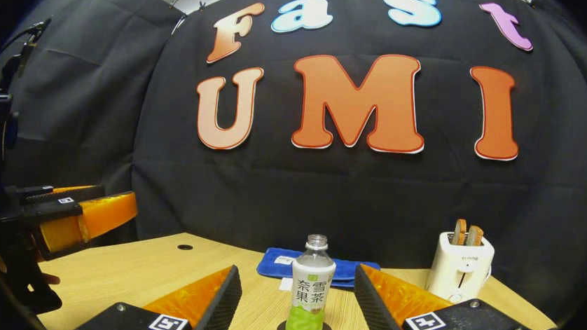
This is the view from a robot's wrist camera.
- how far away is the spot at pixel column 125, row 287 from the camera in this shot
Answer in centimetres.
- about 29.8 cm
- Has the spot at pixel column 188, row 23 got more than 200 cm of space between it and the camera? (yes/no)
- no
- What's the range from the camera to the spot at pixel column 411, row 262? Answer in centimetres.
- about 47.7 cm
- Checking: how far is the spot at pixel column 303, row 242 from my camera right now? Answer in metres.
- about 0.589 m
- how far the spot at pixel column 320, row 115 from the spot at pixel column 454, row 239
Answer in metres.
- about 0.474 m
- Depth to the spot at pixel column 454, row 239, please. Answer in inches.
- about 14.5 in
